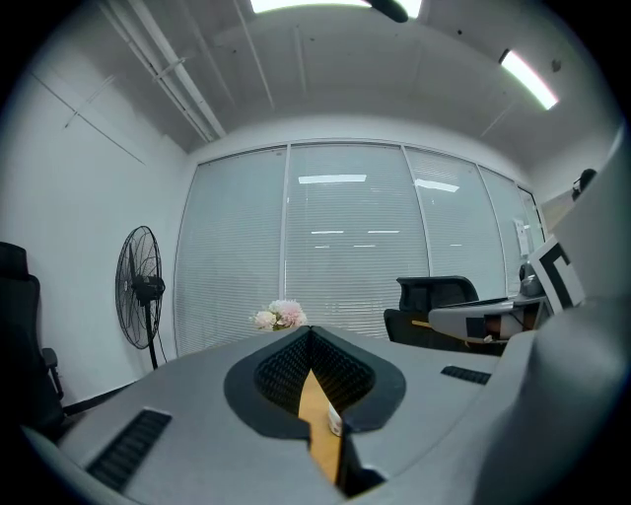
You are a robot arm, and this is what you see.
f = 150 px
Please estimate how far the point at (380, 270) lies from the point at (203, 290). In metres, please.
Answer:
1.424 metres
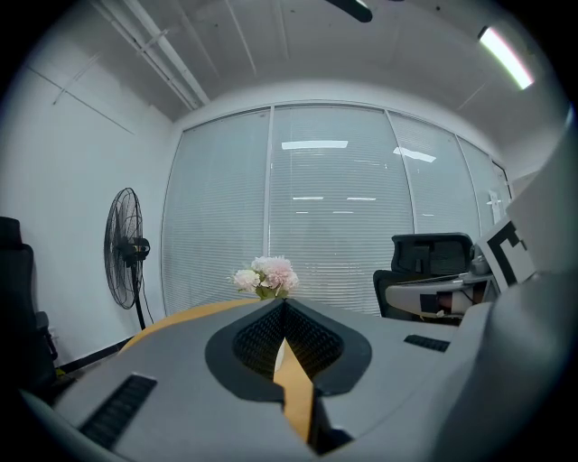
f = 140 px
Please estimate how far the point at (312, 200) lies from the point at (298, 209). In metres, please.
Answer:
0.120 metres
